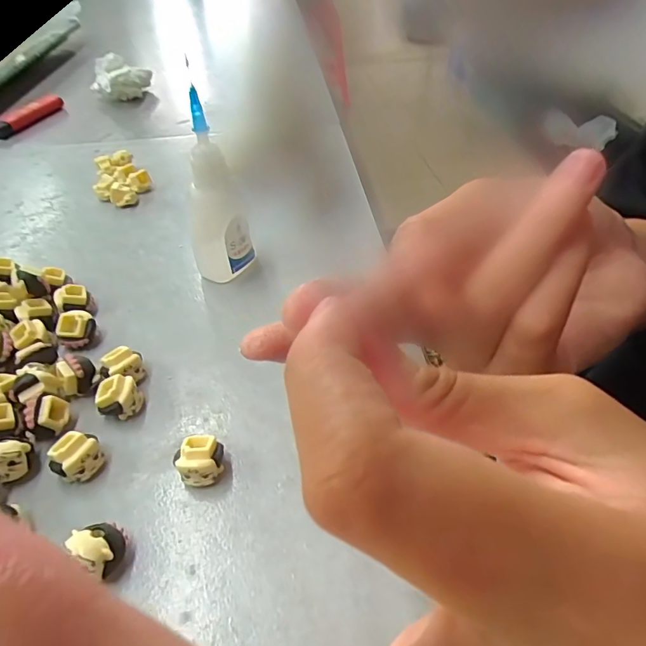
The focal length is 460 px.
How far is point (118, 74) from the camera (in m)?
0.44
